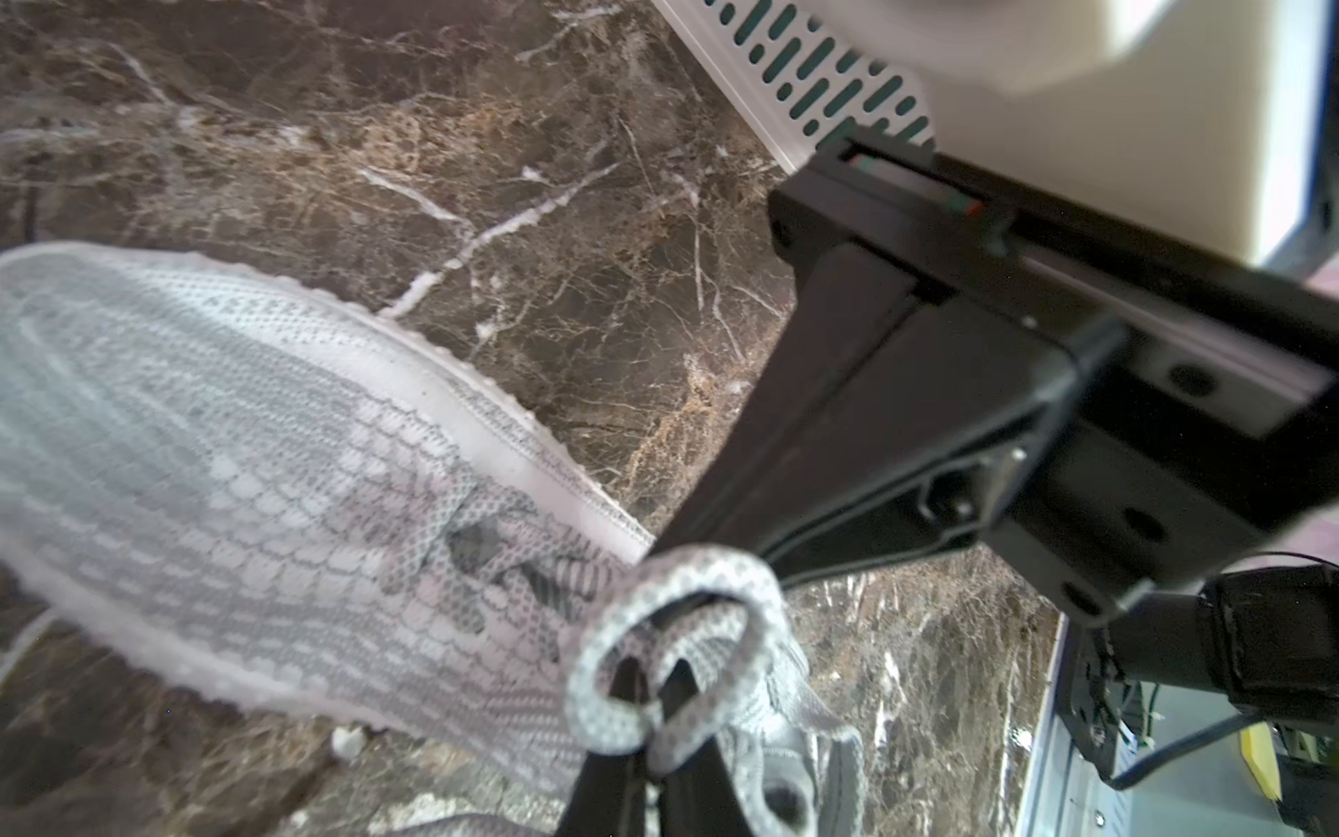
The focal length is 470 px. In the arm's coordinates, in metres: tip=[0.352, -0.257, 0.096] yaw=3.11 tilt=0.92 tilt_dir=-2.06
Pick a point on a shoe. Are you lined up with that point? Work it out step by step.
Shoe: at (290, 507)
Spot straight below the gripper: (535, 644)
Gap right in the image ≈ -0.072 m
Gap up in the image ≈ 0.035 m
Image right, in the arm's axes = (cos(yaw), sin(yaw)) = (cos(3.11), sin(3.11)) = (-1.000, 0.032)
Image up, in the arm's axes = (-sin(yaw), cos(yaw)) = (-0.032, -1.000)
Move = gap right * image right + gap up * image up = -0.072 * (-1.000, 0.032) + 0.035 * (-0.032, -1.000) = (0.071, -0.037) m
New position = tip + move = (0.352, -0.257) + (0.071, -0.037) = (0.423, -0.294) m
Length of the move = sqrt(0.071^2 + (-0.037)^2) = 0.080 m
Lined up (within 0.02 m)? 0.080 >= 0.02, so no
